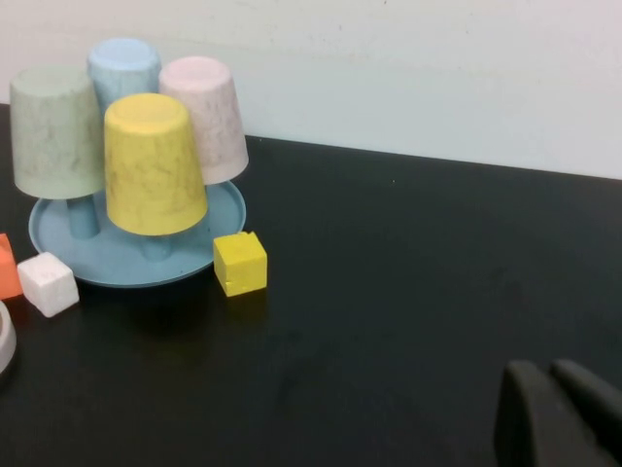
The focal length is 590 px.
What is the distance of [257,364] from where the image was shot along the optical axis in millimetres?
394

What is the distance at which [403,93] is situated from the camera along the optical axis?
1.979 ft

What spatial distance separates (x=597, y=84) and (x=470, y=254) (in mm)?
227

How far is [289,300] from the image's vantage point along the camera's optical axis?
443 millimetres

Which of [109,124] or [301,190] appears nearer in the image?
[109,124]

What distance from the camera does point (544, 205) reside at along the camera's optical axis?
0.57 meters

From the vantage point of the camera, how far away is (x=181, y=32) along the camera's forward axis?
594 millimetres

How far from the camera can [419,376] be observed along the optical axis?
1.304ft

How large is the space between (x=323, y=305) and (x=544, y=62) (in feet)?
1.09

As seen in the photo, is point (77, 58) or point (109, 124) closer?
point (109, 124)

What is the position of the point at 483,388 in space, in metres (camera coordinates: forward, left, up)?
(0.395, -0.121, -0.099)

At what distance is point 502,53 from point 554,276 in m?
0.22

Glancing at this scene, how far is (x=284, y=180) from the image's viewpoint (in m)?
0.57

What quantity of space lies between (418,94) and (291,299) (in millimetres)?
280

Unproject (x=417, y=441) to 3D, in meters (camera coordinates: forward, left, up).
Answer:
(0.360, -0.070, -0.122)

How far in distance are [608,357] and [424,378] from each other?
141 millimetres

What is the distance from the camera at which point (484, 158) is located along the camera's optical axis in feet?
2.08

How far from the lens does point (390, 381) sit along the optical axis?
0.39 m

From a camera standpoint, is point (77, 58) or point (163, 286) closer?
point (163, 286)

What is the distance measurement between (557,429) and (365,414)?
0.970ft

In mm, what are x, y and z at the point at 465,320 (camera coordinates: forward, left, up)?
(442, -121, -60)
